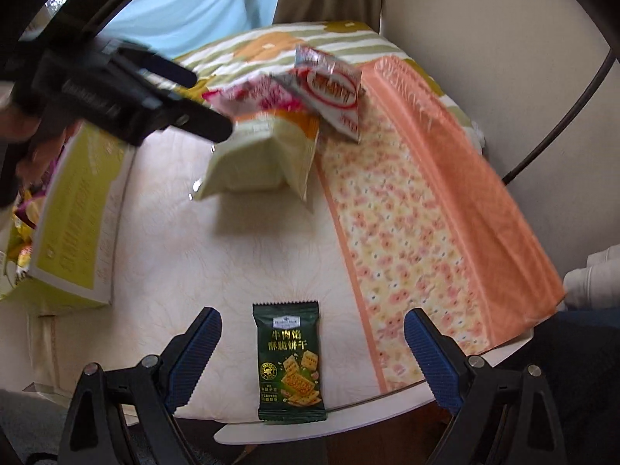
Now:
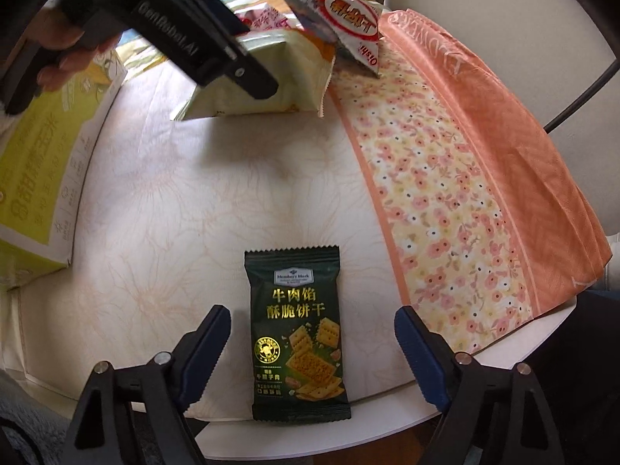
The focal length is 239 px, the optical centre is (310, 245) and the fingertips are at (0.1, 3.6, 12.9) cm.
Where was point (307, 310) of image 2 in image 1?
[295, 345]
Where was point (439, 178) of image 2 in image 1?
[404, 237]
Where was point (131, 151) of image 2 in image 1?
[157, 213]
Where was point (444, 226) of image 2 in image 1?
[405, 279]
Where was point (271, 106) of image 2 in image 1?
[268, 185]
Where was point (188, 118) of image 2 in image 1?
[203, 196]
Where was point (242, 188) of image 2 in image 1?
[249, 255]
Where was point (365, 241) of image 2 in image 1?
[339, 295]
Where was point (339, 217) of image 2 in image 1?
[319, 278]
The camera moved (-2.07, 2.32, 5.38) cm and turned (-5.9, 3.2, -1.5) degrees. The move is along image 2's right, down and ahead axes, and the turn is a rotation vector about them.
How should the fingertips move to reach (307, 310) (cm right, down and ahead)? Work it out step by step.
Match in image 1: (295, 345)
Lens distortion: small
Corrected for the turn = (295, 345) rotated by (5.9, -3.2, 1.5) degrees = (280, 317)
Parallax in x = 280 − 307 = -27 px
Pixels from centre = 280 − 310 = -30 px
Depth = (focal length × move right − pixels from centre × move ahead) / parallax = (239 × (-2.07) − (-30) × 5.38) / (-27) = (-494.73 − (-161.4)) / (-27) = -333.33 / (-27) = 12.3 cm
Right of the camera = (x − centre x) × depth / focal length = (307 − 310) × 12.3 / 239 = -0.2 cm
Down from the camera = (y − centre y) × depth / focal length = (310 − 245) × 12.3 / 239 = 3.3 cm
From the fingertips = (right, down, depth) − fingertips = (-0.2, 3.3, 12.3) − (0.1, 3.6, 12.9) = (-0.3, -0.3, -0.6) cm
Between the fingers? yes
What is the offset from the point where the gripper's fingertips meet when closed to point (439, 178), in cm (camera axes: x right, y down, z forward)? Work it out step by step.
Match in image 1: (404, 237)
Lens distortion: too large to triangulate
Depth ≈ 14.8 cm
Right of the camera ≈ 9.3 cm
Down from the camera ≈ -4.8 cm
From the fingertips = (right, down, depth) − fingertips = (9.3, -4.8, 14.8) − (0.1, 3.6, 12.9) = (9.2, -8.4, 1.9) cm
Between the fingers? no
